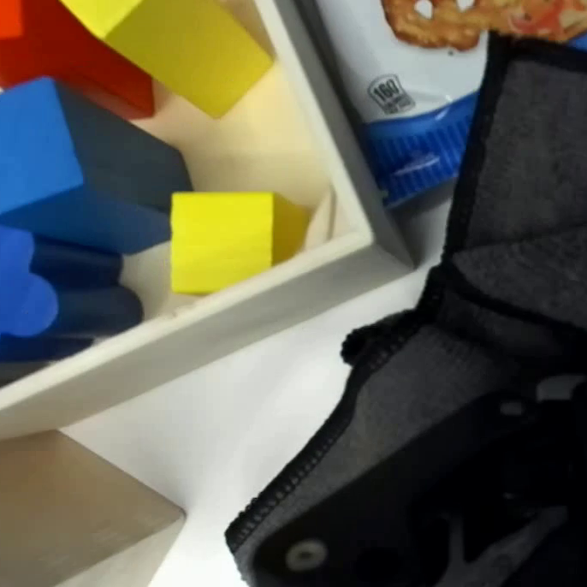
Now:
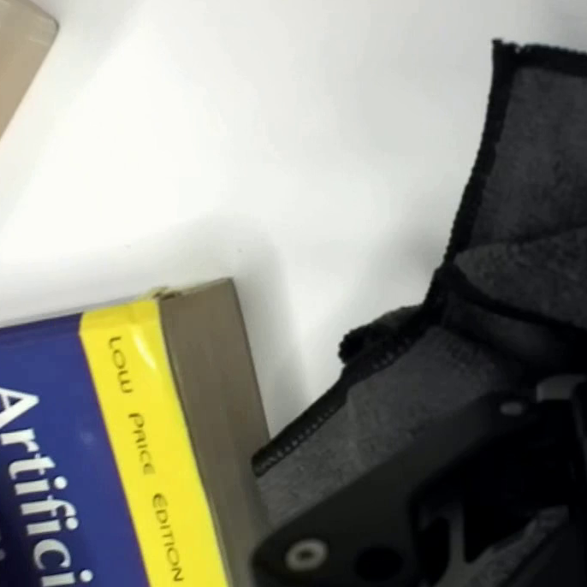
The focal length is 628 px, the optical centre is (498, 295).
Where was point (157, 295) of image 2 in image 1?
out of view
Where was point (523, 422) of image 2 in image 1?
on the gripper
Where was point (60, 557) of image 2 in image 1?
out of view
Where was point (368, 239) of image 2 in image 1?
out of view
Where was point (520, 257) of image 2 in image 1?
moved
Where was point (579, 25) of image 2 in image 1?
out of view
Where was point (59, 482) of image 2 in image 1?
out of view
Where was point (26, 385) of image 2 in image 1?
out of view
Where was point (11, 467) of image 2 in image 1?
out of view
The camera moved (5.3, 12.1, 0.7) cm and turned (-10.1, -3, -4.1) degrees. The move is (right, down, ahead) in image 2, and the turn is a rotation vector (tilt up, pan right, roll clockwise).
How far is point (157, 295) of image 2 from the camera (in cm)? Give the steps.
Match in image 1: out of view, so can't triangulate
Depth ≈ 18.6 cm
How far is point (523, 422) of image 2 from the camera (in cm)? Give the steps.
Match in image 1: it moves with the camera, so can't triangulate
Depth ≈ 11.6 cm
